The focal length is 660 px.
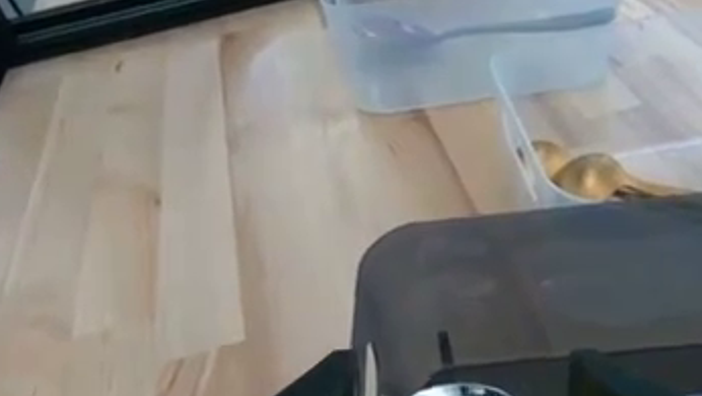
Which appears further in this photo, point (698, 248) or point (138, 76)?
point (138, 76)

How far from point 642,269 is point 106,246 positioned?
1.020 feet

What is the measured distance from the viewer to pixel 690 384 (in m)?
0.261

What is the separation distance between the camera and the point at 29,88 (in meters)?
0.618

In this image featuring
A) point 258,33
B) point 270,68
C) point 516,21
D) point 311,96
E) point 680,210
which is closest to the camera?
point 680,210

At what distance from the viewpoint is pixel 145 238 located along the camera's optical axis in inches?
16.31

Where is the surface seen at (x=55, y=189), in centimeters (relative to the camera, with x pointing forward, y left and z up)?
(47.7, 20.3, 0.4)

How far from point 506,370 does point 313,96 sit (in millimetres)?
292

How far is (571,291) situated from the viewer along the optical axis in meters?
0.258

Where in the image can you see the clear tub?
[465, 3]

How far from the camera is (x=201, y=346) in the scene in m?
0.335

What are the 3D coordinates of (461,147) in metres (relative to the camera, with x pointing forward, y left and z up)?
(0.428, -0.072, 0.032)

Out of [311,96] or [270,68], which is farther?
[270,68]

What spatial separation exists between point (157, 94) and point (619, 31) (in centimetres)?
37.3

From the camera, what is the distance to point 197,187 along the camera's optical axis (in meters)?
0.447

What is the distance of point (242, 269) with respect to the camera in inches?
14.76

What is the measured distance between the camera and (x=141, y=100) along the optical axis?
0.559 m

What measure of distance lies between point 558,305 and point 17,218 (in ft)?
1.197
